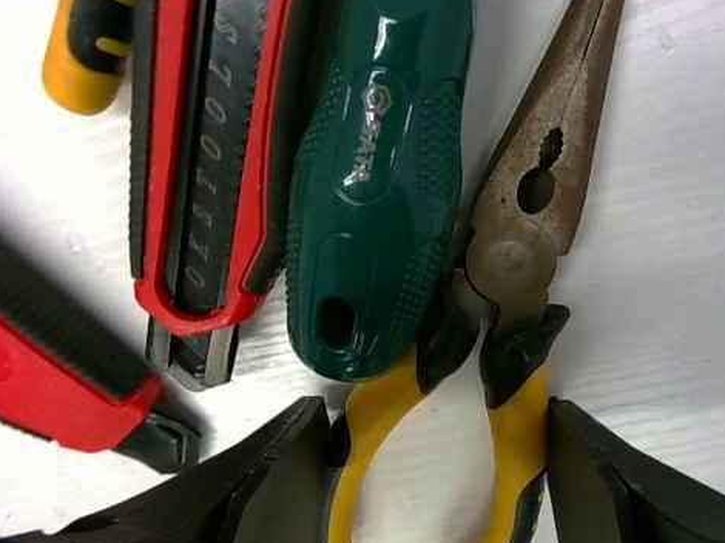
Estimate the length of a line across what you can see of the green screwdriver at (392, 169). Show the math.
Actual span: about 2.8 cm
Opposite edges: (295, 162), (460, 174)
Span in pixels = sqrt((460 - 295)^2 + (174 - 162)^2) = 165 px
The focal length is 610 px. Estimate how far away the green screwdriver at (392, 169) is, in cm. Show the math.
Depth = focal length * actual span / span in pixels = 610 * 2.8 / 165 = 10.4 cm
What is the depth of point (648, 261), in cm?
13.1
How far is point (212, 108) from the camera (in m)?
0.108
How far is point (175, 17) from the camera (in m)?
0.100
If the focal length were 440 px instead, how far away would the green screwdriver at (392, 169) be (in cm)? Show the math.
Depth = focal length * actual span / span in pixels = 440 * 2.8 / 165 = 7.5 cm
